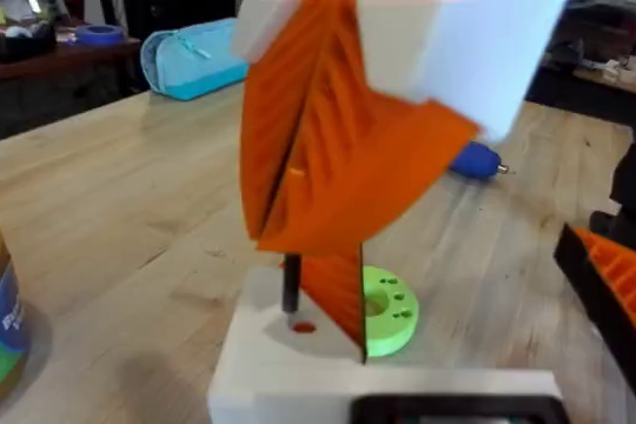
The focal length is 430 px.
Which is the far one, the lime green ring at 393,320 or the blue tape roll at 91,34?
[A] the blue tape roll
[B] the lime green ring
A
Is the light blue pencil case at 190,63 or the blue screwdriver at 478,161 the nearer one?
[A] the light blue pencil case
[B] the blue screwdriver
B
